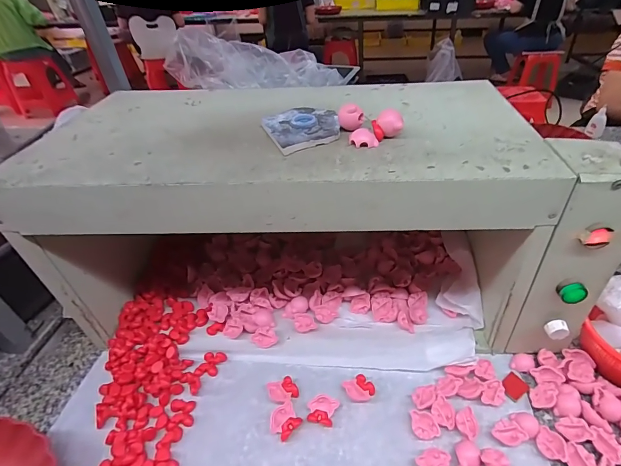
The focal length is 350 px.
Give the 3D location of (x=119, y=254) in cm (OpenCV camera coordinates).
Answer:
(-29.3, 3.3, 58.2)

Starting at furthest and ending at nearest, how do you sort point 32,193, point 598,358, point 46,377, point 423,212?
point 46,377 > point 598,358 > point 32,193 > point 423,212

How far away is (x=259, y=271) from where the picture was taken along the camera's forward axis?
1.983 feet

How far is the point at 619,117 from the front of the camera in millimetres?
985

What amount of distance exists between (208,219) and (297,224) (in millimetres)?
90

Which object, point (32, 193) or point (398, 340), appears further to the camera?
point (398, 340)

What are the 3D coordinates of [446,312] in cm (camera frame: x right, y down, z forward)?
(20.6, 11.9, 51.7)

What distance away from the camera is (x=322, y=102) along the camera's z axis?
0.489 m

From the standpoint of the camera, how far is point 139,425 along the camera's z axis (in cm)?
46.3

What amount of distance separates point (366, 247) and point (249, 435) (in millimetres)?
341

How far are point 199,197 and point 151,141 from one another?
125 millimetres

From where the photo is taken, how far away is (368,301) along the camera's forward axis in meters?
0.536

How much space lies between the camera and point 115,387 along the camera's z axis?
495mm

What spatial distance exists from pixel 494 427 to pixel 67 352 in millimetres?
604

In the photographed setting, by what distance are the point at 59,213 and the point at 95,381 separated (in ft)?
0.852

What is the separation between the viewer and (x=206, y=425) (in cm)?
45.8

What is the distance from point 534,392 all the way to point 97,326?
596mm

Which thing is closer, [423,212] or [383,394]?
[423,212]

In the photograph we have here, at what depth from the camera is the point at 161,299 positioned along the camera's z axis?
59.0cm

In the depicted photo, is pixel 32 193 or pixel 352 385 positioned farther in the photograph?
pixel 352 385

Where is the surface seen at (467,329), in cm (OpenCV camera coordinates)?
(22.7, 13.9, 48.9)

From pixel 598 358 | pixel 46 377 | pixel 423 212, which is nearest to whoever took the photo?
pixel 423 212

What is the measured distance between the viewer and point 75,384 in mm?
523
